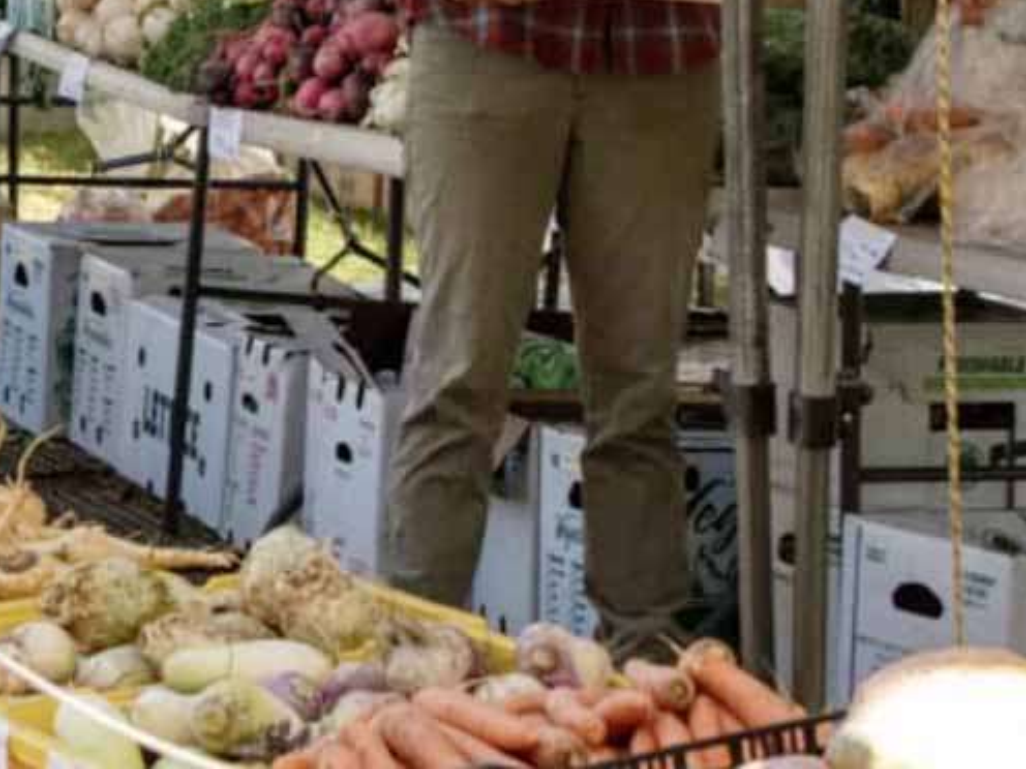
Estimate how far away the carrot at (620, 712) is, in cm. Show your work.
Edge pixels: (593, 710), (656, 710)
Physical size: about 6.7 cm
Size in pixels = 656 - 593 = 63 px
Focal length: about 3320 px
Distance = focal length * physical size / size in pixels = 3320 * 6.7 / 63 = 353.1 cm
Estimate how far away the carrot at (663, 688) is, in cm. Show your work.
Edge pixels: (631, 660), (691, 703)
Physical size: about 7.9 cm
Size in pixels = sqrt((691 - 631)^2 + (703 - 660)^2) = 74 px
Distance = focal length * physical size / size in pixels = 3320 * 7.9 / 74 = 354.4 cm
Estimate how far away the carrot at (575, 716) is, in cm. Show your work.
Edge pixels: (549, 690), (601, 743)
Physical size: about 7.9 cm
Size in pixels = sqrt((601 - 549)^2 + (743 - 690)^2) = 74 px
Distance = focal length * physical size / size in pixels = 3320 * 7.9 / 74 = 354.4 cm
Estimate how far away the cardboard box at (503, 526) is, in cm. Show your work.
Edge pixels: (518, 417), (502, 630)
Physical size: about 36.2 cm
Size in pixels = sqrt((518 - 502)^2 + (630 - 417)^2) = 214 px
Distance = focal length * physical size / size in pixels = 3320 * 36.2 / 214 = 561.6 cm
